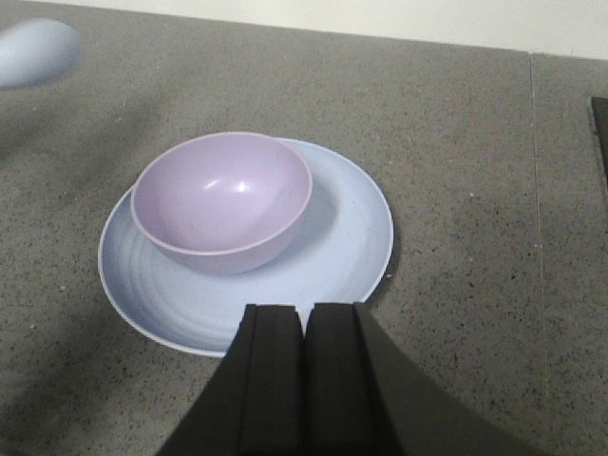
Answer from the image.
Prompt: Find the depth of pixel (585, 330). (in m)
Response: 0.325 m.

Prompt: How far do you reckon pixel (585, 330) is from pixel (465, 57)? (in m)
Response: 0.390 m.

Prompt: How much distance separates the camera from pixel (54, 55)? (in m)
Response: 0.380 m.

